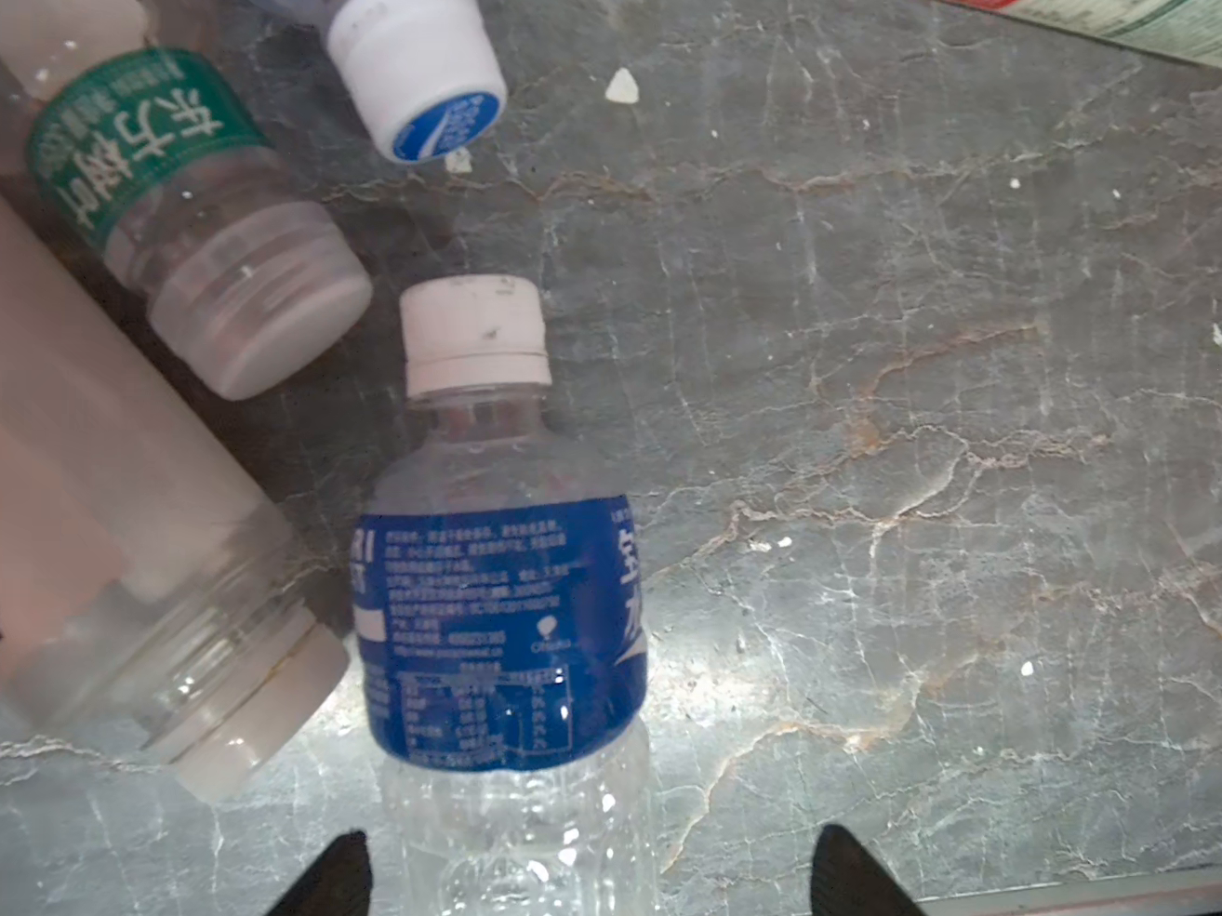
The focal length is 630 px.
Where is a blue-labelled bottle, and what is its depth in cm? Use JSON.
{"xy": [495, 564], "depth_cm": 11.4}
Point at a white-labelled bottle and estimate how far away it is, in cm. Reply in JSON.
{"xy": [35, 52], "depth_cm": 10.4}
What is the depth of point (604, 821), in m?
0.127
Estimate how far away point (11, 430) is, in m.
0.105
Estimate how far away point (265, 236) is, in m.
0.118
